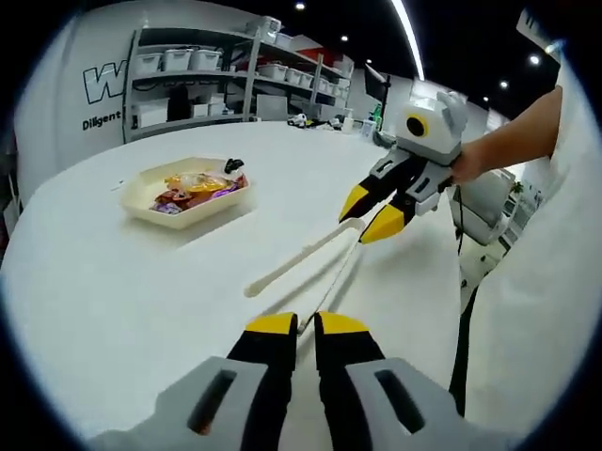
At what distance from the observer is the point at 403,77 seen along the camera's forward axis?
407.0 centimetres

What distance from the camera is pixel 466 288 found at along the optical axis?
3.676 feet

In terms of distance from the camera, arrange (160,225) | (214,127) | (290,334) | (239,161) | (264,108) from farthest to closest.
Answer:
(264,108)
(214,127)
(239,161)
(160,225)
(290,334)

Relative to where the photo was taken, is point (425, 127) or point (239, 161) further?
point (239, 161)

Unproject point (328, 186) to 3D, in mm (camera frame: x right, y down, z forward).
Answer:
(46, -77, 388)

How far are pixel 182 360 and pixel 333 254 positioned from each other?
18.5 cm

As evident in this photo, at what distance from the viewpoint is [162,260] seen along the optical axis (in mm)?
168

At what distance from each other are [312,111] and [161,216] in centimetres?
391.8

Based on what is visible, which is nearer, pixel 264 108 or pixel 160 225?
pixel 160 225

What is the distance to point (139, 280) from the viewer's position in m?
0.140

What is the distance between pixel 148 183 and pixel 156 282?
0.749ft

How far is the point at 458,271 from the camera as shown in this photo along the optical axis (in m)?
0.227

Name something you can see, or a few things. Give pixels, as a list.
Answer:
- white table [113, 302]

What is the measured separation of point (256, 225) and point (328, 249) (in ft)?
0.312

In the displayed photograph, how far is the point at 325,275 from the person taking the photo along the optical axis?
0.195m

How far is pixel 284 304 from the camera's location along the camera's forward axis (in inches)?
6.28

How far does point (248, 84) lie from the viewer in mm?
1908

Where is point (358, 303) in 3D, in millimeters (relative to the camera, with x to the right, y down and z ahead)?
(50, 73, 170)
